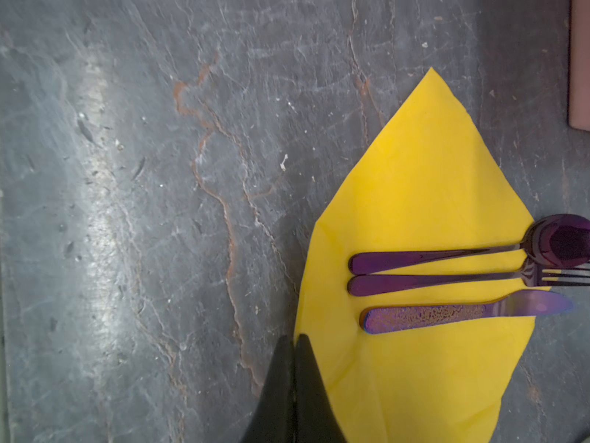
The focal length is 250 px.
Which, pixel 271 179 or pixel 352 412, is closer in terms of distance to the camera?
pixel 271 179

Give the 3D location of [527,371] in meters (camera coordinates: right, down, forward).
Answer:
(0.190, 0.114, 0.208)

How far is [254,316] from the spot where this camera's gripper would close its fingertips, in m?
0.039

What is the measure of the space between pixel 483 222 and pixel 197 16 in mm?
216

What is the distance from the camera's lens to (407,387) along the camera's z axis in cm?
16.3

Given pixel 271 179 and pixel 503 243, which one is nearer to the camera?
pixel 271 179

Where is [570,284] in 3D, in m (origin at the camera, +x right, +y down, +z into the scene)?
(0.237, 0.050, 0.216)

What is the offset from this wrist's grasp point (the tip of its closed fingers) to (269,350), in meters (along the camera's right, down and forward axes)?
(-0.012, 0.017, 0.037)

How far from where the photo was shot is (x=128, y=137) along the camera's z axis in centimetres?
10.7

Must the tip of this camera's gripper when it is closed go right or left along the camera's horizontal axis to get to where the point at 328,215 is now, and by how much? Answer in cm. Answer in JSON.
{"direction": "right", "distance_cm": 2.0}

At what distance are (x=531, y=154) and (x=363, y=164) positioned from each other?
15.9 cm

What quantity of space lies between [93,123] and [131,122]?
14mm

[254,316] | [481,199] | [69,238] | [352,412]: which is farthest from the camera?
[481,199]

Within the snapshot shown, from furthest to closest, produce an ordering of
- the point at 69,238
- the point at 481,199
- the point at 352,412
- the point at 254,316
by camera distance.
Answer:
the point at 481,199, the point at 352,412, the point at 254,316, the point at 69,238

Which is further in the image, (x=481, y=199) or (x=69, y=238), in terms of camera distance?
(x=481, y=199)

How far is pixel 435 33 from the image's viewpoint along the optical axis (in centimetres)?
16.1

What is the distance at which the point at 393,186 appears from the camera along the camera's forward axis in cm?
15.3

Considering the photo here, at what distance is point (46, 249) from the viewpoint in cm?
10.0

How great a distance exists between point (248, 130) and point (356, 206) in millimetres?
72

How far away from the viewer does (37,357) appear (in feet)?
0.332

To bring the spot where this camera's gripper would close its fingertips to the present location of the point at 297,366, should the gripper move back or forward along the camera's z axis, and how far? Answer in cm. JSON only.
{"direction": "back", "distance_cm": 1.8}

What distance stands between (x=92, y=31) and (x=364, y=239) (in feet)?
0.524

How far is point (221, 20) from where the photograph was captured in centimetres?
11.7

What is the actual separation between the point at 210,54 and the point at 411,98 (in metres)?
0.121

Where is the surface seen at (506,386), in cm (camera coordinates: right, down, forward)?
(16.4, 12.0, 19.8)

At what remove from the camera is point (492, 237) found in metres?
0.184

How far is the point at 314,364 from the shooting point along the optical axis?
0.079 m
